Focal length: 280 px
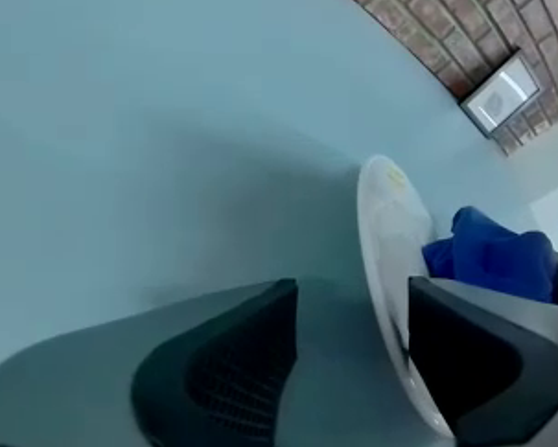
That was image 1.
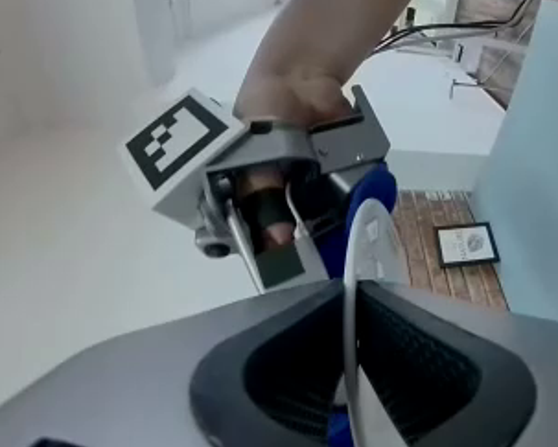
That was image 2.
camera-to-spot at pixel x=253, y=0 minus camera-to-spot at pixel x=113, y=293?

Around 2663 millimetres

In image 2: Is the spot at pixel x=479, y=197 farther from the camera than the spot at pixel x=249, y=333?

Yes

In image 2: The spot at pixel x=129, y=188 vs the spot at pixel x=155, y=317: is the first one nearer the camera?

No

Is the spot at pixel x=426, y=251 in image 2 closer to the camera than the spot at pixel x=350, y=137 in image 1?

No

